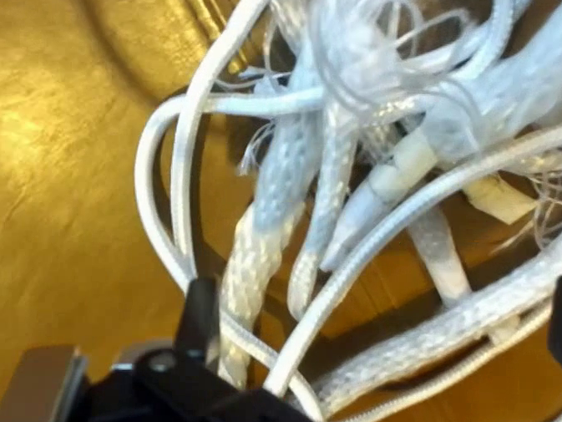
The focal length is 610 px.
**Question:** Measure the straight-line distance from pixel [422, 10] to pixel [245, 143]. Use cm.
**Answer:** 7.3 cm

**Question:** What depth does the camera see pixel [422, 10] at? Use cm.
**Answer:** 19.9 cm

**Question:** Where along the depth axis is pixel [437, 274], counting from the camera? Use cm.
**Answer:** 22.8 cm

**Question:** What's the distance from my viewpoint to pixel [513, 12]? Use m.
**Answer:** 0.196 m

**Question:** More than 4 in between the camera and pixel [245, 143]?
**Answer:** Yes

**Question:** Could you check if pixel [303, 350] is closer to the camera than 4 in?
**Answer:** No

